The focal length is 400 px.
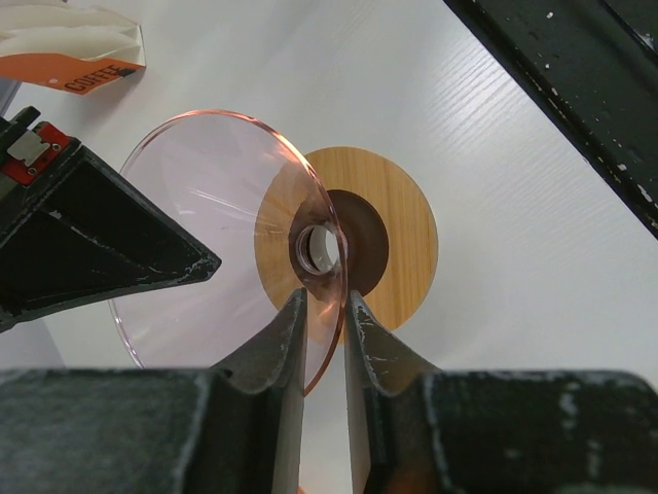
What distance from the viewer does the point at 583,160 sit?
0.306 meters

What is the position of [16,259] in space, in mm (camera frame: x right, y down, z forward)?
(-113, 3, 143)

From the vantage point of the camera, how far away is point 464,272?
13.77 inches

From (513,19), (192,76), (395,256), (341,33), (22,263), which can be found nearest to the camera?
(22,263)

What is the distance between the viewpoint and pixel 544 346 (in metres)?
0.326

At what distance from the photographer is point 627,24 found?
28.4cm

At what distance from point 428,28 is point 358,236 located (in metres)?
0.228

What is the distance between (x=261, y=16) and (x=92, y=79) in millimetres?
255

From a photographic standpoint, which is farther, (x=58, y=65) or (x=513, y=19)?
(x=58, y=65)

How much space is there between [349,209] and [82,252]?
136 millimetres

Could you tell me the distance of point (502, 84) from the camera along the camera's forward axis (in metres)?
0.327

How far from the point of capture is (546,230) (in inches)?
12.60

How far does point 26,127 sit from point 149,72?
1.432 feet

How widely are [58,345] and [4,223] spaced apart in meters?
0.606

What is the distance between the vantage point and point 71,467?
1.17 inches

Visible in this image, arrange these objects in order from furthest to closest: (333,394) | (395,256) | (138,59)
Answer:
(138,59) → (333,394) → (395,256)

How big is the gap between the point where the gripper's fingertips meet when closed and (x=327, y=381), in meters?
0.292

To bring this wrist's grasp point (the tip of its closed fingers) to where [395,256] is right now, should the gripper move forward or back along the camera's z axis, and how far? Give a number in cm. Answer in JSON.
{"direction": "forward", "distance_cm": 8.0}

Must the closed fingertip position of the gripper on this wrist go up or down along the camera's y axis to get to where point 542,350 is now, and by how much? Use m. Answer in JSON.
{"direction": "down", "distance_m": 0.064}

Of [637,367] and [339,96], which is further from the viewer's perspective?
[339,96]

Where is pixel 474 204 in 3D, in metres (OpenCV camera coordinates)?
(0.121, -0.039, 0.342)

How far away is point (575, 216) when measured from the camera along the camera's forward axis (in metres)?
0.311

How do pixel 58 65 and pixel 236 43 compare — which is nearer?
pixel 236 43

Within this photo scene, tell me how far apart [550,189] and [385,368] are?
298mm

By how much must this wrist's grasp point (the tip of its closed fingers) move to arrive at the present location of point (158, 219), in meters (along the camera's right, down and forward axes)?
(-0.072, -0.031, 0.021)

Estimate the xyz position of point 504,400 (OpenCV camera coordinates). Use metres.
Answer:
(0.014, 0.012, 0.033)

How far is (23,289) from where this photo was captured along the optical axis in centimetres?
14.7
